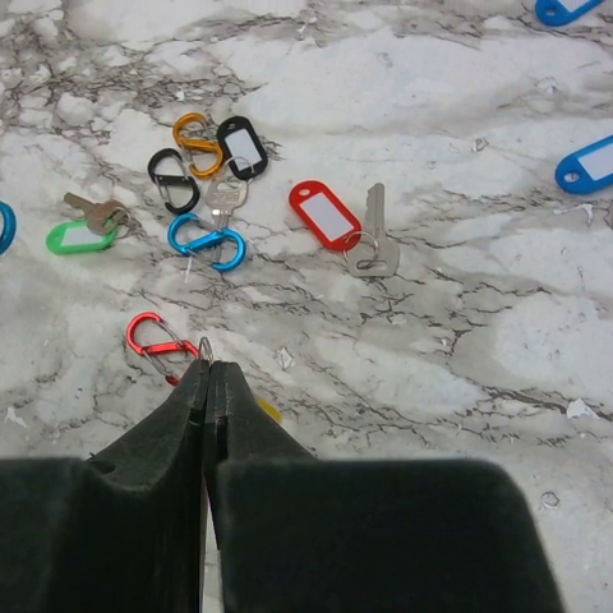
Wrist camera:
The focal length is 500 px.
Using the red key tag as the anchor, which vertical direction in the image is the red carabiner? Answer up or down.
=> down
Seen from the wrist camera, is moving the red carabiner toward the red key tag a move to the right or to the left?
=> right
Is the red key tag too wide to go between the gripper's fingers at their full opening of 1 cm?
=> yes
